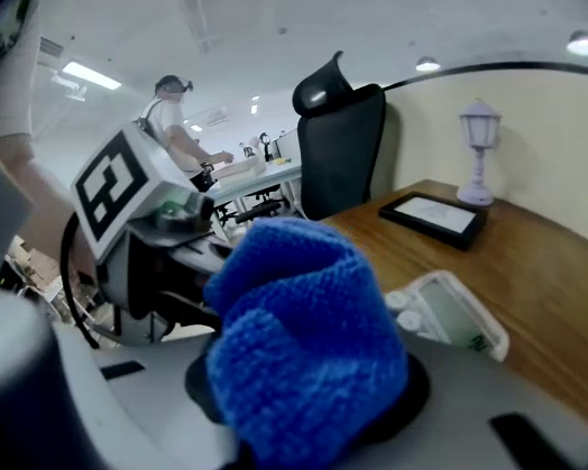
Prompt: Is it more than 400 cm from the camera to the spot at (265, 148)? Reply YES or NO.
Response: NO

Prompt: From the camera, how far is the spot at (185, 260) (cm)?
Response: 9.5 cm

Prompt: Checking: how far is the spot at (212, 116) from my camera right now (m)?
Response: 3.047 m

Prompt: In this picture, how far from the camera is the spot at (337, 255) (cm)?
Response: 7.4 cm

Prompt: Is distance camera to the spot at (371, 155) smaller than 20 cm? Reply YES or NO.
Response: NO

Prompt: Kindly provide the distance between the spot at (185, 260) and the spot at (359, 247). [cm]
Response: 20.5 cm

